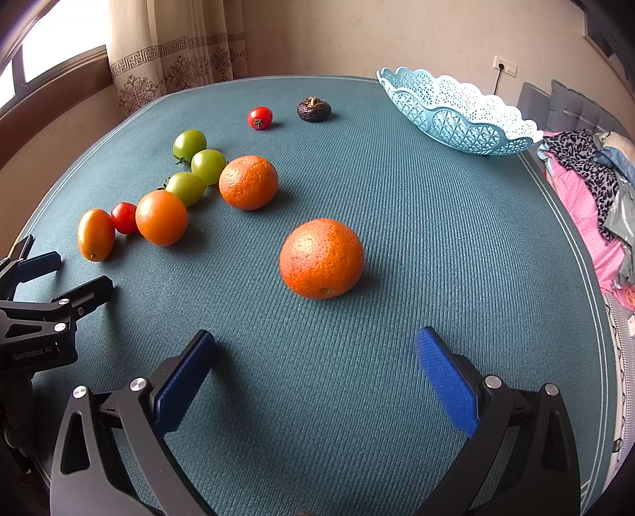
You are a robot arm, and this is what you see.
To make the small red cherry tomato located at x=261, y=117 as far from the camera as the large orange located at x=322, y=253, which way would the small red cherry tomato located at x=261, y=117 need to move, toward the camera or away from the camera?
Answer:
toward the camera
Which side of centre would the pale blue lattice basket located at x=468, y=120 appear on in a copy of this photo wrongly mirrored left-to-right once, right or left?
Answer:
left
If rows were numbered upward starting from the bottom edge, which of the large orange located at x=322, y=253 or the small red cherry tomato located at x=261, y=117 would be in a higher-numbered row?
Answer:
the small red cherry tomato
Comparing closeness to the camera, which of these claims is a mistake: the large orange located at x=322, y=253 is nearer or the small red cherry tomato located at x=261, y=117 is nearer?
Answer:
the small red cherry tomato is nearer
